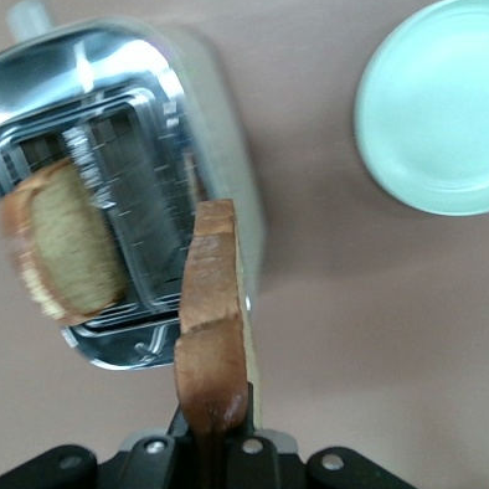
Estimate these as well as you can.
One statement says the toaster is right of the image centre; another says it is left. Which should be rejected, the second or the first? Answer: the first
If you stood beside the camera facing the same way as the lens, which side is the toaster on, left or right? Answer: left
